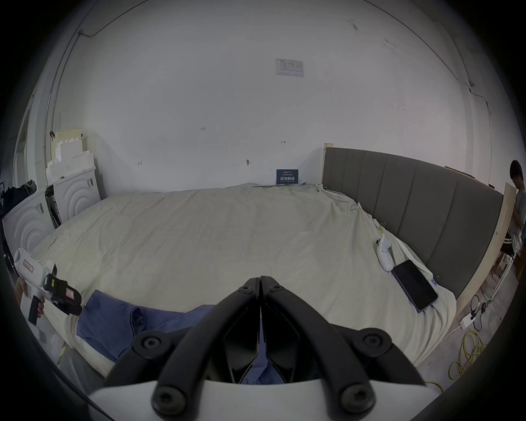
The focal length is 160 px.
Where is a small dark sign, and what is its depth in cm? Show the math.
Location: (283, 176)
Opposite edges: (276, 177), (298, 177)
Size in pixels = 298 - 276 = 22 px
Actual size ~ 17.7 cm
Depth = focal length * actual size / size in pixels = 160 * 17.7 / 22 = 128.7 cm
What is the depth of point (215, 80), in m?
0.87
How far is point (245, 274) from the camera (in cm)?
36.8
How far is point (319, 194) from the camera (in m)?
0.83
